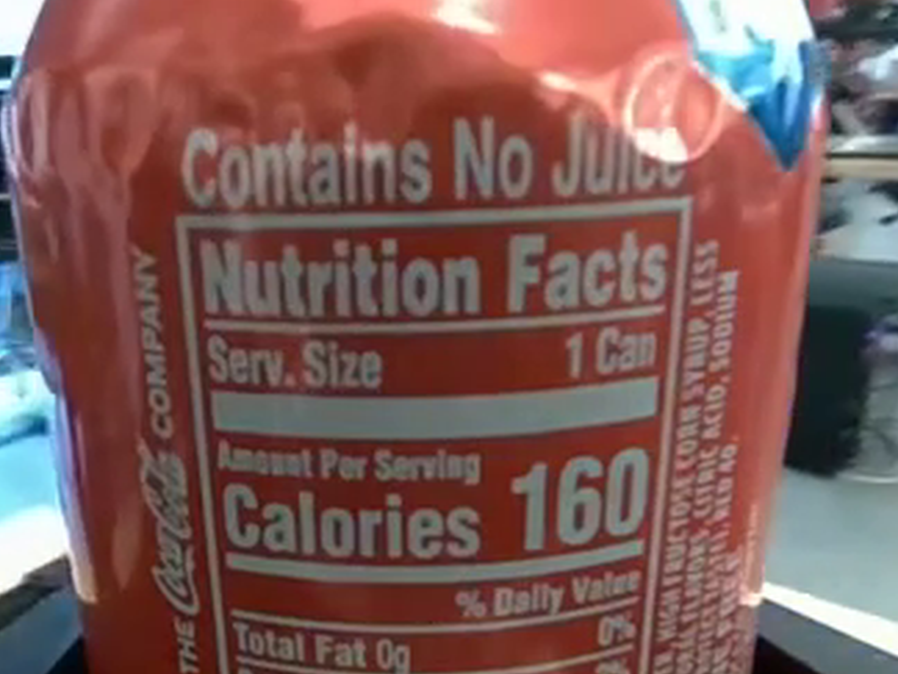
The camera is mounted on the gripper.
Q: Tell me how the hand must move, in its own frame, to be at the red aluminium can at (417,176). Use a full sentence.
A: The move is 6 millimeters to the left, 52 millimeters up and 42 millimeters back.
